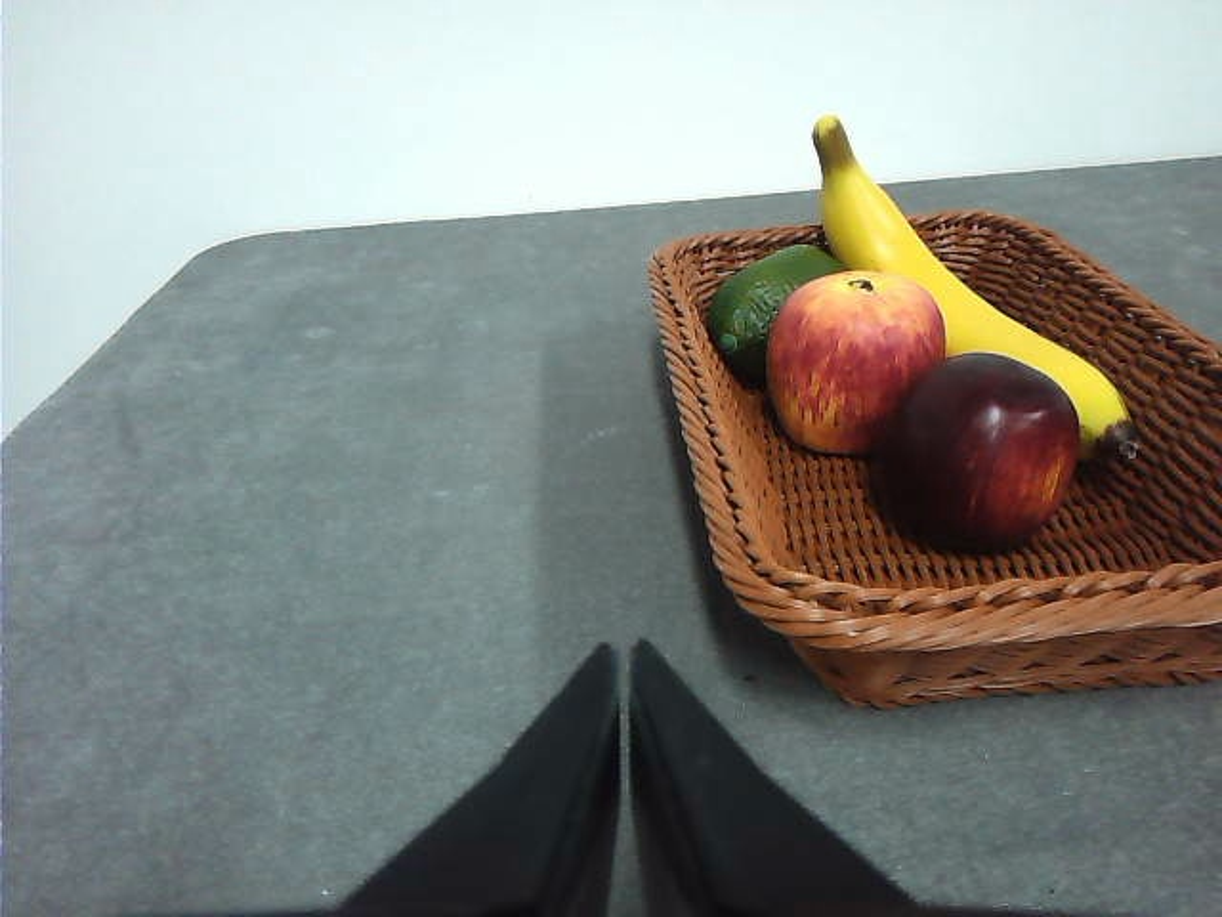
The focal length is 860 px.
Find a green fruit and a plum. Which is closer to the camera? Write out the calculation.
Green fruit: at (760, 297), depth ≈ 38.7 cm
Plum: at (980, 449), depth ≈ 27.4 cm
Comparison: 27.4 < 38.7
Answer: plum
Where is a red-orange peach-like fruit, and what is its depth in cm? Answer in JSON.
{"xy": [850, 360], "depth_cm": 32.2}
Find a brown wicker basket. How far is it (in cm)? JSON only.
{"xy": [898, 623], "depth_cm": 20.8}
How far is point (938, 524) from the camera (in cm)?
29.1
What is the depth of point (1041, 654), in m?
0.239
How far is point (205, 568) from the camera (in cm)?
33.6
